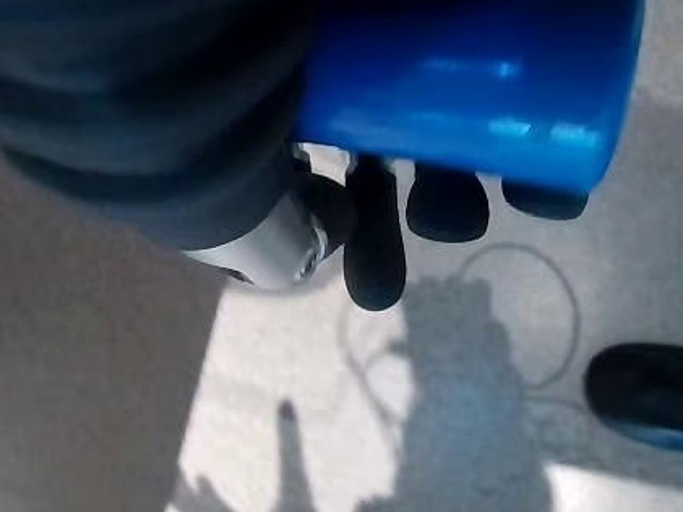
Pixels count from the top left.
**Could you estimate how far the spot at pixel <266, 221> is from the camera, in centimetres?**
9.7 centimetres

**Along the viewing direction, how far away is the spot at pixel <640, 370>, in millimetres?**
400 millimetres

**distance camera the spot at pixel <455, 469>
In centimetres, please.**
43.4 centimetres

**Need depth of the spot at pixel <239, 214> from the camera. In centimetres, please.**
8.5 centimetres

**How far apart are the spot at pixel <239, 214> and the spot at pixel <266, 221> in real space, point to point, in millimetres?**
13 millimetres

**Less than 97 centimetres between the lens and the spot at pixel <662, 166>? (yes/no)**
Yes

